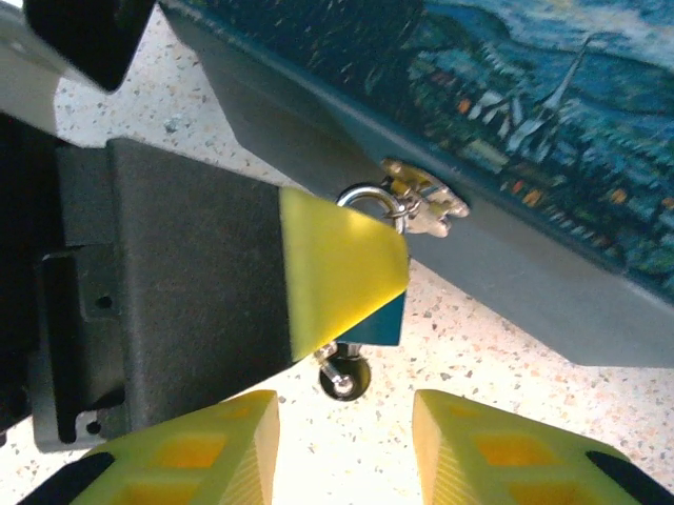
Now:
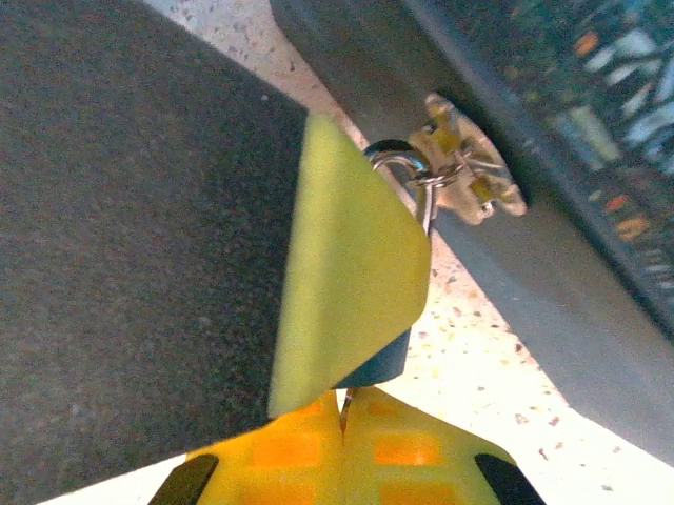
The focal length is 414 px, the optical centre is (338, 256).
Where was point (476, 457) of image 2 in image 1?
on the gripper
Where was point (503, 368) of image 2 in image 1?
[426, 343]
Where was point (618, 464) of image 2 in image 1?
[520, 397]
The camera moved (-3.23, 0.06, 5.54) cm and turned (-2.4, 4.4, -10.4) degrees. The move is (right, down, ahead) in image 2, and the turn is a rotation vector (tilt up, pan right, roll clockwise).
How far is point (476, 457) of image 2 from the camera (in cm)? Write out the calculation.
Same point in image 1: it moves with the camera, so can't triangulate
Depth by eye ≈ 6.2 cm
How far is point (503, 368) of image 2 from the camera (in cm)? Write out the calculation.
Same point in image 1: (426, 343)
Lens distortion: small
Corrected for the turn = (426, 343) rotated by (2.4, -4.4, 10.4) degrees = (378, 335)
Disparity in x = 378 - 503 = -125 px
Pixels from centre = 378 - 338 = 40 px
Depth = (focal length * move right - pixels from centre * move ahead) / disparity = (414 * (-3.23) - 40 * 5.54) / (-125) = (-1337.22 - 221.6) / (-125) = -1558.82 / (-125) = 12.5 cm
